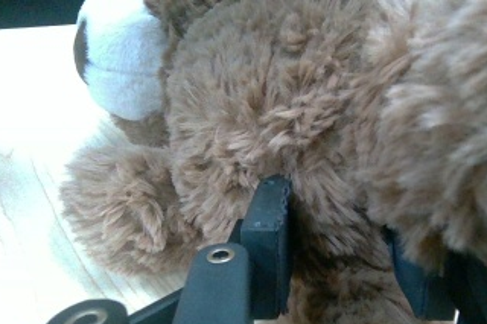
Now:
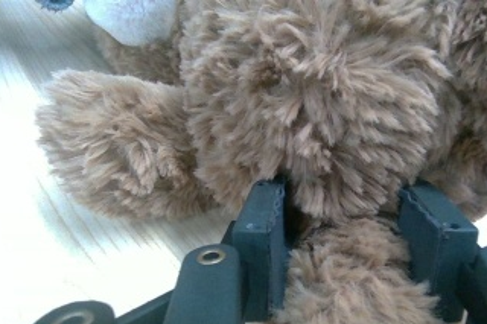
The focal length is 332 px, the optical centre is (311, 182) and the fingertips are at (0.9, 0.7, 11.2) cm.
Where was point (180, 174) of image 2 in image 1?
[188, 229]
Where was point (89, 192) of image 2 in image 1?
[108, 254]
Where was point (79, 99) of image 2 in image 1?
[96, 172]
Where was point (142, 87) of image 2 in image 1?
[149, 154]
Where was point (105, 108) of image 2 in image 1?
[119, 178]
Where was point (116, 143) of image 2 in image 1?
[130, 208]
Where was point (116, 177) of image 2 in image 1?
[131, 238]
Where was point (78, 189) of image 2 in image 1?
[99, 252]
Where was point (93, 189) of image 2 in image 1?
[112, 251]
